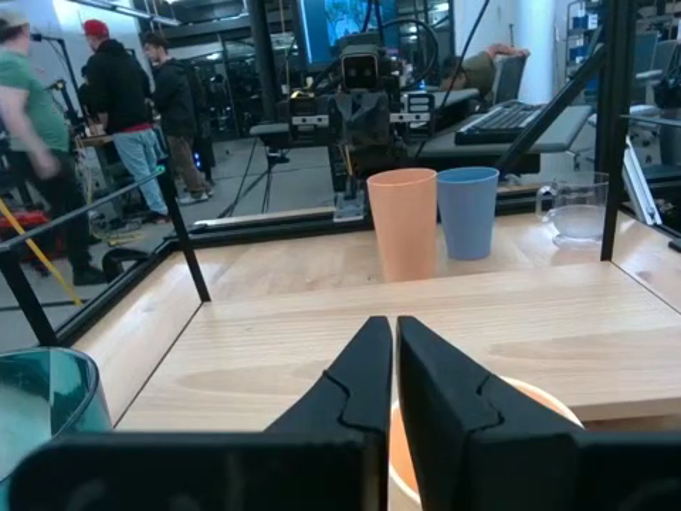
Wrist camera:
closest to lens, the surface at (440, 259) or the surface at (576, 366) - the surface at (576, 366)
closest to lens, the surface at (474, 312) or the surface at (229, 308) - the surface at (474, 312)
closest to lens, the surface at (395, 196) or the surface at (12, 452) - the surface at (12, 452)
